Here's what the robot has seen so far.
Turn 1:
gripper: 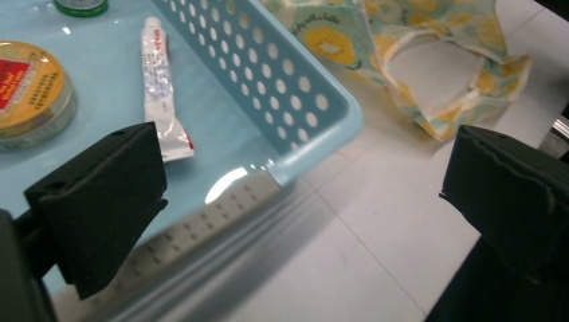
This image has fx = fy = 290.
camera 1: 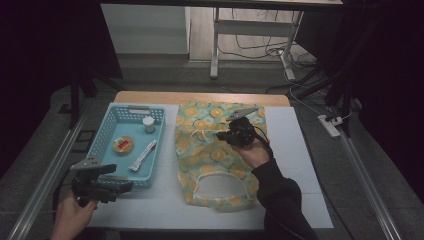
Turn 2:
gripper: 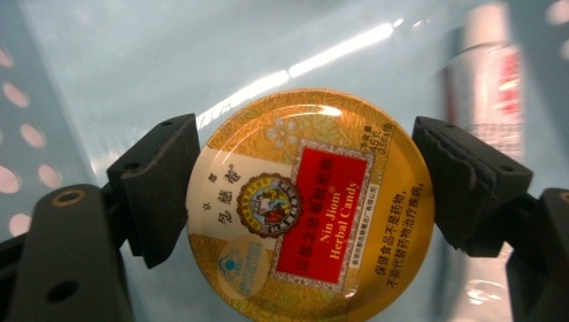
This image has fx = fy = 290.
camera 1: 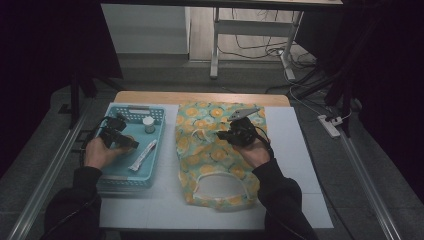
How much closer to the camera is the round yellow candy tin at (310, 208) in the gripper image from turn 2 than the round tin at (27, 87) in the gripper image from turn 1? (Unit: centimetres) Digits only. 9.9
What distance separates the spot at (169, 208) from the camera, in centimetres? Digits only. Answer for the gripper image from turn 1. 18.1
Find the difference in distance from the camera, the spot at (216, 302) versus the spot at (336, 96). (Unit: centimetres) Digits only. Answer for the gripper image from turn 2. 4.8
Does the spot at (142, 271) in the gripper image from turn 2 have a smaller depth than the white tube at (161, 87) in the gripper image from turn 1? Yes.
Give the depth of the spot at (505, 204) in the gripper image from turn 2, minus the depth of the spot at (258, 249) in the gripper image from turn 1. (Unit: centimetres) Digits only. -11.8
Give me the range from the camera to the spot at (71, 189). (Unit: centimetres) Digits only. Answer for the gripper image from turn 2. 6.6
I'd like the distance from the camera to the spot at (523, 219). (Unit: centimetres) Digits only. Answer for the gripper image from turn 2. 6.5
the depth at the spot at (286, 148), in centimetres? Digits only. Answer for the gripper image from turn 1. 20.7
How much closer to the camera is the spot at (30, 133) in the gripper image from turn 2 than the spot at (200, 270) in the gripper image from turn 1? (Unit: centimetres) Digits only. 7.0
